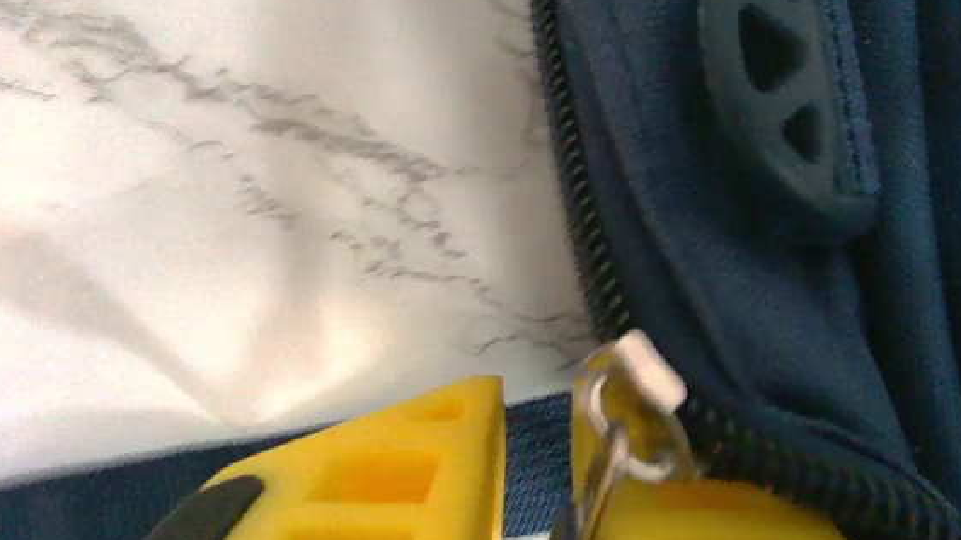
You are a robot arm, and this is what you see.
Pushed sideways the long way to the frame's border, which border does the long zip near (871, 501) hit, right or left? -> left
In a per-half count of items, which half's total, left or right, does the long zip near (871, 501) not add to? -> left
